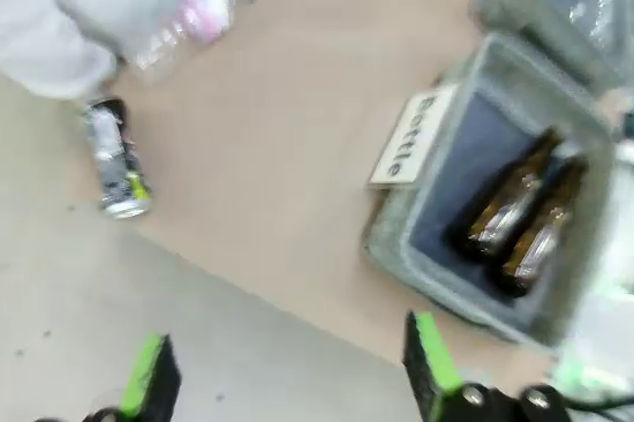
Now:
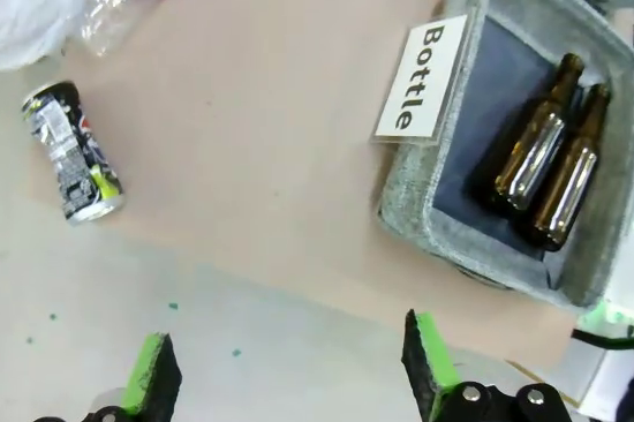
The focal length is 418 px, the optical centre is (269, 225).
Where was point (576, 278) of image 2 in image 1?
[543, 324]
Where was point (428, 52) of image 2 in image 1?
[419, 117]
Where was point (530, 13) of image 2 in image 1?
[518, 89]
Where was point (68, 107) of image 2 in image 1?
[119, 120]
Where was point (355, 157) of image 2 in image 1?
[351, 198]
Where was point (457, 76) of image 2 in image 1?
[440, 134]
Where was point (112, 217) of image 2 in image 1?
[139, 219]
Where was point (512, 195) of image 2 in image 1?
[483, 240]
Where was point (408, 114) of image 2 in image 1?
[398, 165]
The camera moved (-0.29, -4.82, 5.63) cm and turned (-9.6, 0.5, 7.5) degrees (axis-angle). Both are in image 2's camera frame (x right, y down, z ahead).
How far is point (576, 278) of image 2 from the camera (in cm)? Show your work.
In image 1: (543, 324)
Lens distortion: too large to triangulate
Depth ≈ 32.9 cm
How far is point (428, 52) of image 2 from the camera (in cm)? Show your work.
In image 1: (419, 117)
Lens distortion: too large to triangulate
Depth ≈ 30.8 cm
